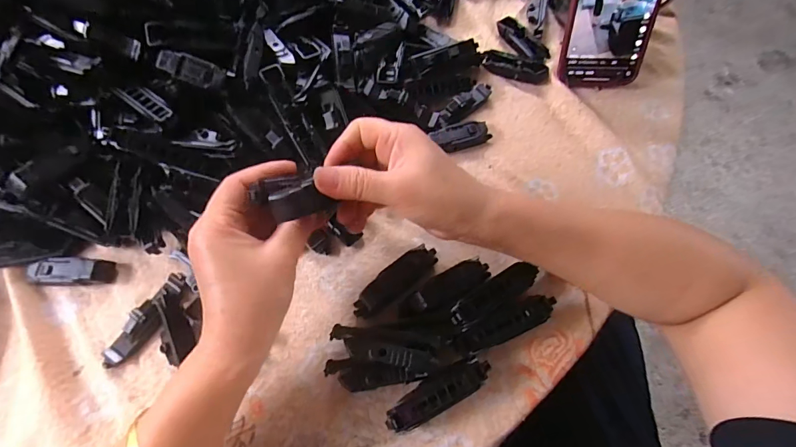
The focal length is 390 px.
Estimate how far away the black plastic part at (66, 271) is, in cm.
32.3
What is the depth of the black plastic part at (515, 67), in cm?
39.5
